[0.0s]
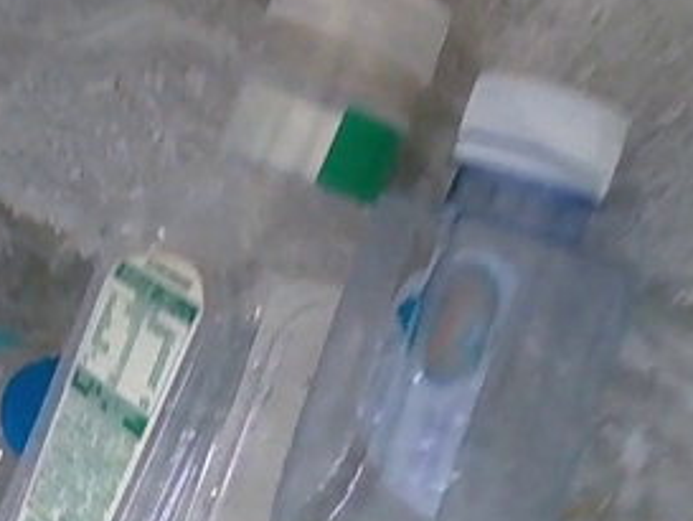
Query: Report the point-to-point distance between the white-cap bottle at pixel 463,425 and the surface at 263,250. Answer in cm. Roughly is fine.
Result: 6 centimetres
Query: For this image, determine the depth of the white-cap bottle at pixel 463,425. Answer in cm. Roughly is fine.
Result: 18 centimetres
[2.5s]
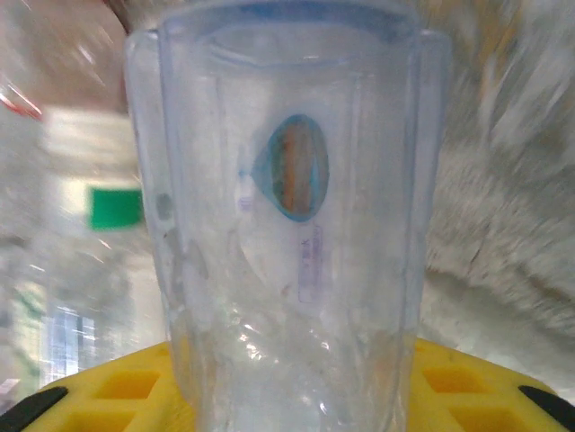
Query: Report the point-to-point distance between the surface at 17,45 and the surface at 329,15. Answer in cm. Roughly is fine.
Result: 13 centimetres
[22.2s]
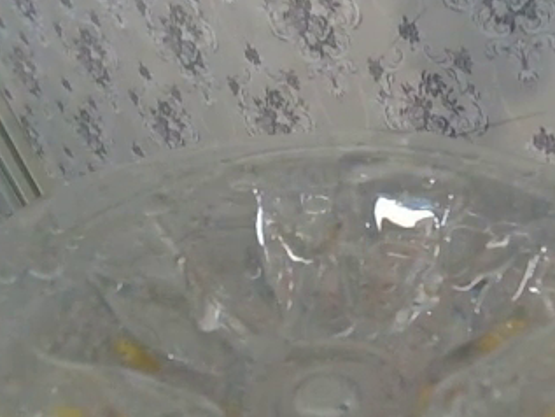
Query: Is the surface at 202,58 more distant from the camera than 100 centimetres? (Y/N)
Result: N
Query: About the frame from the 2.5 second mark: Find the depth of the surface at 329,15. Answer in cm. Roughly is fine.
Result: 12 centimetres
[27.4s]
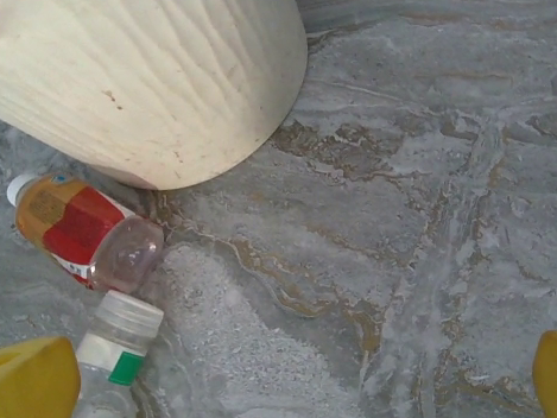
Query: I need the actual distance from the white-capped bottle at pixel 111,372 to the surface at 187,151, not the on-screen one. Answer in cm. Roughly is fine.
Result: 14 centimetres
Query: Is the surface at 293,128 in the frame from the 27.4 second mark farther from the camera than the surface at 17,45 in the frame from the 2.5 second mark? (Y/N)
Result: Y
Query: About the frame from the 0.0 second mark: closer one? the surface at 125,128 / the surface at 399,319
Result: the surface at 399,319
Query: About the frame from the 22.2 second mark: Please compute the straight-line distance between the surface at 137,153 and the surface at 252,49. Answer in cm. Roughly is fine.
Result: 19 centimetres
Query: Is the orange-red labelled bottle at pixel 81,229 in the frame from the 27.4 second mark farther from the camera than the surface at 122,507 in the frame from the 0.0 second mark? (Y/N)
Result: Y
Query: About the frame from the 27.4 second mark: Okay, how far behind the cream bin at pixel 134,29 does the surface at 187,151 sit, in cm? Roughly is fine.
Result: 10 centimetres
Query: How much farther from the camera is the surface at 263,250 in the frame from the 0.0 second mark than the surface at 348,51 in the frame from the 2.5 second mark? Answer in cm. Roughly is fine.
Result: 10 centimetres
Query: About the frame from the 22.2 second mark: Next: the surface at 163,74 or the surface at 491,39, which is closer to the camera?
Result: the surface at 491,39
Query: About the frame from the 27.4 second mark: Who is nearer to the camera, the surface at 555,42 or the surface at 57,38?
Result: the surface at 57,38
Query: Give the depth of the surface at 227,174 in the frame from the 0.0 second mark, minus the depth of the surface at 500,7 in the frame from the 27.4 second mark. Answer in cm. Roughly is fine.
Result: -11 centimetres
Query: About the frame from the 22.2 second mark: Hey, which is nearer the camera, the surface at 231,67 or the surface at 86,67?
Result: the surface at 231,67
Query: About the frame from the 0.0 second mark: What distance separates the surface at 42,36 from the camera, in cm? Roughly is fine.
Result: 34 centimetres
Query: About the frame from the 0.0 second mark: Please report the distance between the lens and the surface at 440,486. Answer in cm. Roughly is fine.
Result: 18 centimetres
